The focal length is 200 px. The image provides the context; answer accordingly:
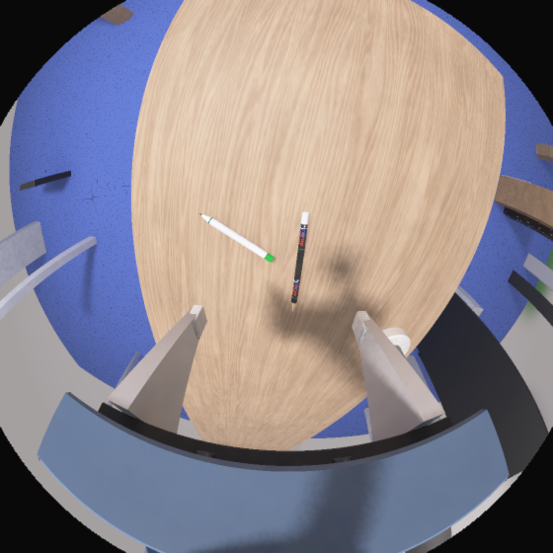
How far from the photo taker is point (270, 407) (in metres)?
0.429

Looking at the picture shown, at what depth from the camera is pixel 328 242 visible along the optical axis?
8.17 inches

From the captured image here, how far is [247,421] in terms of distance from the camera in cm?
50.7

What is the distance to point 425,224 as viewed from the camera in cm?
18.6

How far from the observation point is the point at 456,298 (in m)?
0.939

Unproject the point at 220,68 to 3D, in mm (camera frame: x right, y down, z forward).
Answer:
(-57, -213, 112)

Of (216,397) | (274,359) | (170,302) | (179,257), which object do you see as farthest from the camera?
(216,397)

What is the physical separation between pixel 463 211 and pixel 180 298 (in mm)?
421

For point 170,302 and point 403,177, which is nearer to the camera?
point 403,177

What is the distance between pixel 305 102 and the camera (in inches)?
5.27

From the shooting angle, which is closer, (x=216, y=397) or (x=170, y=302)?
(x=170, y=302)

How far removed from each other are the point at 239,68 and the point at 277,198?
0.155 meters

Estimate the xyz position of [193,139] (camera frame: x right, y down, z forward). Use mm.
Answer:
(-86, -142, 155)

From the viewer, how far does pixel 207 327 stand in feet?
0.929

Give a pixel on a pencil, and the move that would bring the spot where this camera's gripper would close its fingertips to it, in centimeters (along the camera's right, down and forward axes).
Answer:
(299, 257), offset (2.3, -4.4, 10.6)

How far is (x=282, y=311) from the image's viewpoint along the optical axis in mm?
259

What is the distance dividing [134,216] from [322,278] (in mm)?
253

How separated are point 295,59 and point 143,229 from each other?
0.265 metres

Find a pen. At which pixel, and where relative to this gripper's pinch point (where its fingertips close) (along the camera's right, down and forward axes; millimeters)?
[238,238], offset (-42, -63, 97)
